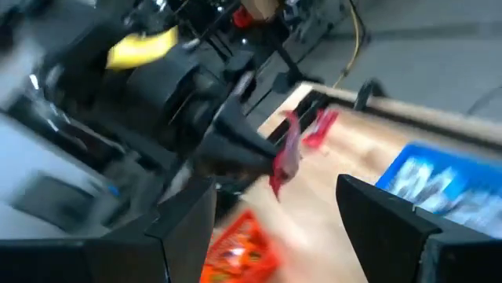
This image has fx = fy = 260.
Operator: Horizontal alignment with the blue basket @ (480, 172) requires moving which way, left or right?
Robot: Right
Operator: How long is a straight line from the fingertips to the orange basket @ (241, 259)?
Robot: 13.9 in
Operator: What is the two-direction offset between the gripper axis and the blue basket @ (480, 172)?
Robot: Right: 9.4 in, then down: 3.0 in
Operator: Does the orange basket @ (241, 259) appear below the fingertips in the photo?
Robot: Yes
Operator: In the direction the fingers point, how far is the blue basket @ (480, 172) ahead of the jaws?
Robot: 6.2 in
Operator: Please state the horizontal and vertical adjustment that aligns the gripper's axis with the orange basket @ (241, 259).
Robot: Left: 1.4 in, then down: 10.7 in
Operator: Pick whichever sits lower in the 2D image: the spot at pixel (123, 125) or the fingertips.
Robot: The fingertips
